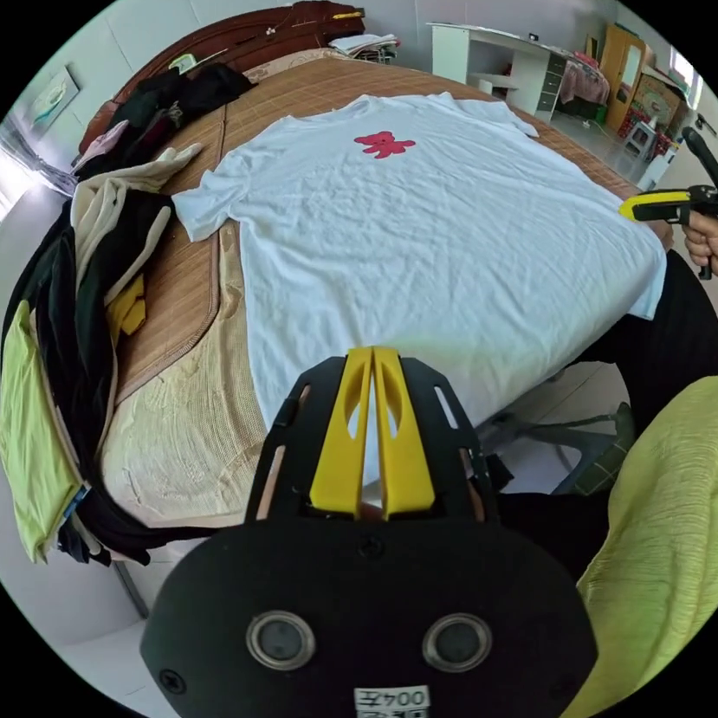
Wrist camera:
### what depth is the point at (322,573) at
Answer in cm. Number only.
4.1

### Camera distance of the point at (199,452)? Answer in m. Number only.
0.199

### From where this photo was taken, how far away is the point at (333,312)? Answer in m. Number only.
0.234

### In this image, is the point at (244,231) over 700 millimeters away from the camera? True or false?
False.

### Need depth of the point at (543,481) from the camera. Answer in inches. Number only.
24.7

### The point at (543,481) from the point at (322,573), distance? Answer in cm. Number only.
94.2

